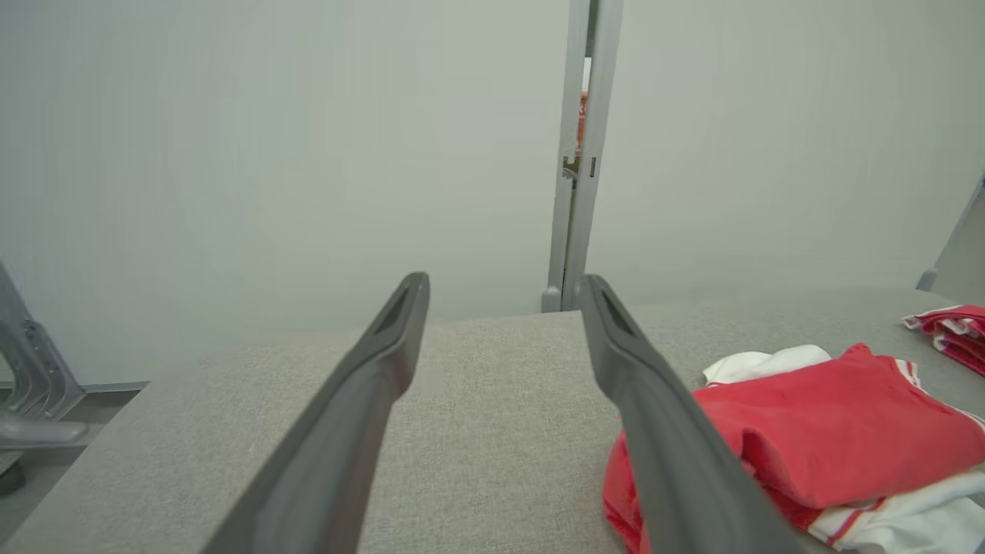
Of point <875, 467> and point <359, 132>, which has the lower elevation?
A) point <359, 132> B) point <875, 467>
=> B) point <875, 467>
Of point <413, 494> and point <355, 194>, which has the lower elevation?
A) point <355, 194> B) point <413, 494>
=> B) point <413, 494>
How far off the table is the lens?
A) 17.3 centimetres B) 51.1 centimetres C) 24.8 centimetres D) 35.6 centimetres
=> C) 24.8 centimetres
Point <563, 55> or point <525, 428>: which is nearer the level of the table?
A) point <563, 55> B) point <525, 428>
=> B) point <525, 428>
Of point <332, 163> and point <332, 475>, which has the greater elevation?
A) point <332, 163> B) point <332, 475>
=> B) point <332, 475>
